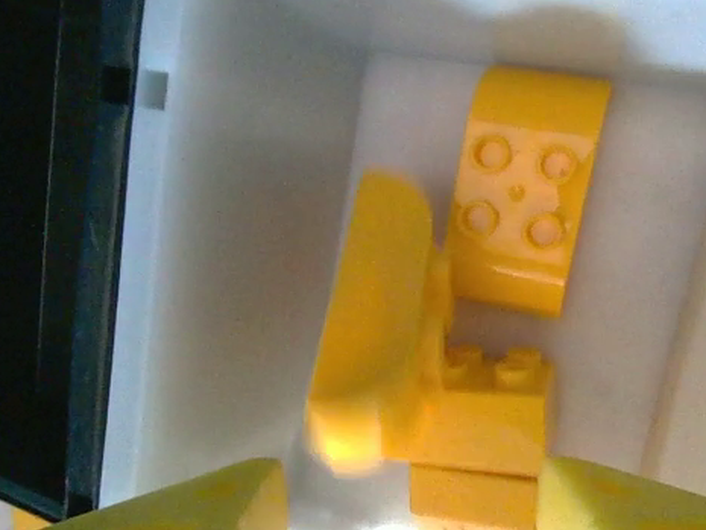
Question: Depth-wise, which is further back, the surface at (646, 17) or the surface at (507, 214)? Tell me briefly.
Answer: The surface at (507, 214).

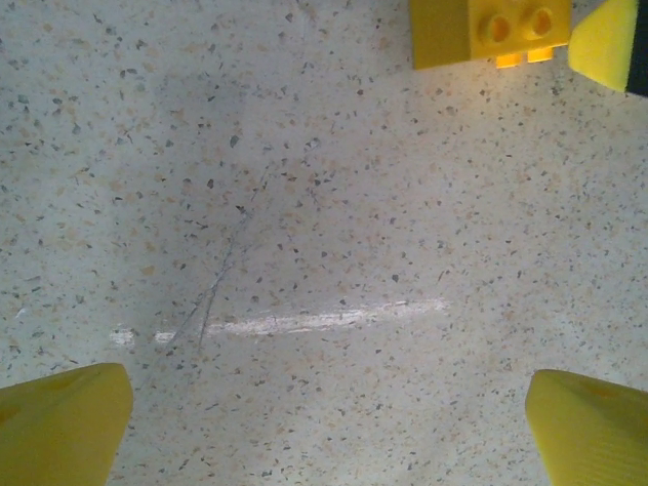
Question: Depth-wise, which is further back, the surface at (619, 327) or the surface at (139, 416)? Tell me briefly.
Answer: The surface at (619, 327).

